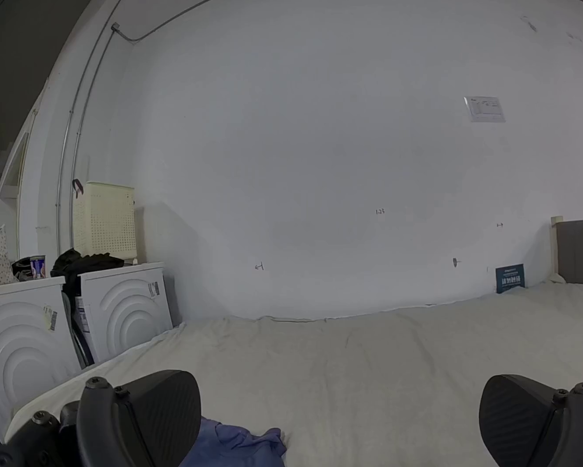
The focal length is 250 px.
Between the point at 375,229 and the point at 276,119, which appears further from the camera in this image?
the point at 276,119

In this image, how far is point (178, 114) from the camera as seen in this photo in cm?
154.8

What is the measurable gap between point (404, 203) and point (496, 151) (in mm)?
598

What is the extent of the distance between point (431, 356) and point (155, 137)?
203.0cm

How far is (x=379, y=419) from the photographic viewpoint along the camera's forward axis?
344 mm

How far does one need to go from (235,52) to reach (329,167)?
111.6 centimetres

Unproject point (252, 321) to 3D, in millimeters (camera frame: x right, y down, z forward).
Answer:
(-200, 416, 1156)

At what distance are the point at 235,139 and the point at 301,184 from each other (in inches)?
19.62

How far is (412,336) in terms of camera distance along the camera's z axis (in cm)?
67.8

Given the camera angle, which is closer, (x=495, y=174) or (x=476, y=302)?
(x=476, y=302)

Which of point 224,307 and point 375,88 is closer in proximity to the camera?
point 375,88

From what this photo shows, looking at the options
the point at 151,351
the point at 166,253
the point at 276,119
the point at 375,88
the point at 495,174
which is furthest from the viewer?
the point at 166,253

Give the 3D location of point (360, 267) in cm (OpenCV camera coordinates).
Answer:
(32.6, 16.3, 114.7)

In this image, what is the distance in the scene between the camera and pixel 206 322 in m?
1.183

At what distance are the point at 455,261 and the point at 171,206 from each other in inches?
65.52

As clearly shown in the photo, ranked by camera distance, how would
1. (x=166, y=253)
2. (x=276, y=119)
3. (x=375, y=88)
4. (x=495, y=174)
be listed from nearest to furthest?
(x=495, y=174) < (x=375, y=88) < (x=276, y=119) < (x=166, y=253)

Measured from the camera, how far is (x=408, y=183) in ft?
3.569

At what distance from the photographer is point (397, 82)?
1.108 meters

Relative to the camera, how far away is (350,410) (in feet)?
1.278

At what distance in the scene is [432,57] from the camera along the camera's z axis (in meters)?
1.045

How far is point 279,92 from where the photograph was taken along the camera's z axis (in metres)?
1.309

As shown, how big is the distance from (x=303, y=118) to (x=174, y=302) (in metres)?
1.352

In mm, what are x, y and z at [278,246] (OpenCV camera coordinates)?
(-65, 66, 1280)
